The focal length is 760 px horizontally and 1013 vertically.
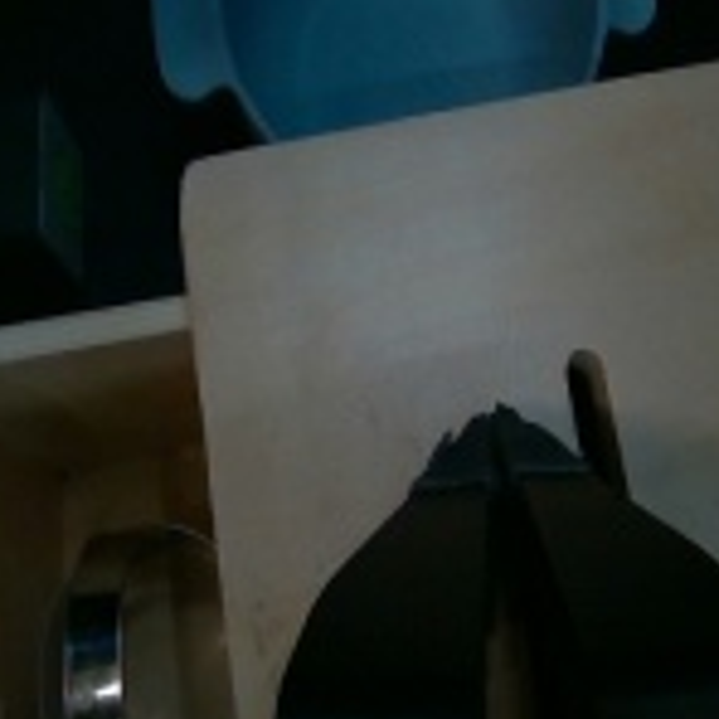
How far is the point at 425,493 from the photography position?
112 mm

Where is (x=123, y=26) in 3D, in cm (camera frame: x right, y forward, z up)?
(-8.0, 27.4, 8.6)

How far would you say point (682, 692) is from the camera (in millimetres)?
68

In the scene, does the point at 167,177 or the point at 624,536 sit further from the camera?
the point at 167,177

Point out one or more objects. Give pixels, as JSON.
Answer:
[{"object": "wooden box", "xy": [561, 274]}, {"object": "metal cutter", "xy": [119, 687]}]

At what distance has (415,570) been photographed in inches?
3.60

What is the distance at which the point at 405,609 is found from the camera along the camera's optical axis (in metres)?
0.084

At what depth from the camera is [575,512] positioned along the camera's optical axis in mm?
101

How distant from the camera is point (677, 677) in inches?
2.73

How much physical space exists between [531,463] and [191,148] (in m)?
0.183

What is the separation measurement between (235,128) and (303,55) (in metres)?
0.031

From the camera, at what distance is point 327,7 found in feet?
0.901

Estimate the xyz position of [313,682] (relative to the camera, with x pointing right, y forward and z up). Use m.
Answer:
(-0.004, 0.074, -0.024)

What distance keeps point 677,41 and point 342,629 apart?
0.263m

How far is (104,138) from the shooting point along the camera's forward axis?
267 mm

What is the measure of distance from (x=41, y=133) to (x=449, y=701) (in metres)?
0.200
